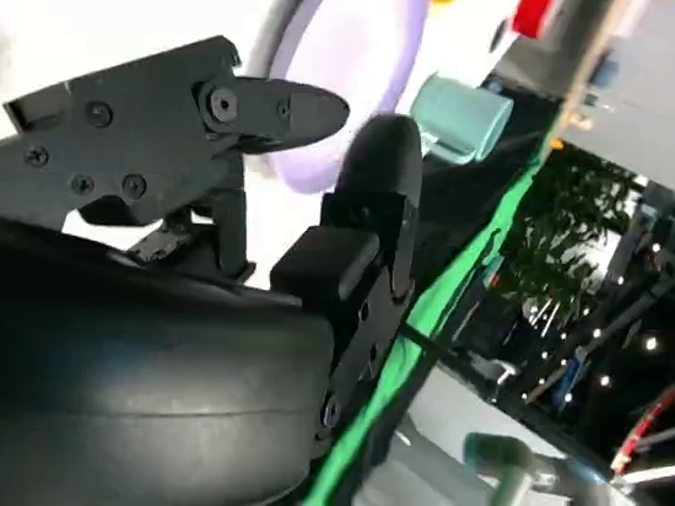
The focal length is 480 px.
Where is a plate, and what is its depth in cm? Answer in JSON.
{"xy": [354, 53], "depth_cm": 37.2}
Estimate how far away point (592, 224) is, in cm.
377.9
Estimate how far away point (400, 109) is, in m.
0.532
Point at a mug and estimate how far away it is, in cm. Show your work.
Location: (458, 119)
Edge pixels: (409, 110), (497, 140)
Span in the image = sqrt((497 - 409)^2 + (140 - 110)^2) = 93 px
Physical span: about 10.9 cm
Depth = focal length * physical span / span in the image = 480 * 10.9 / 93 = 56.3 cm
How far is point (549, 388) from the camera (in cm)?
460.7
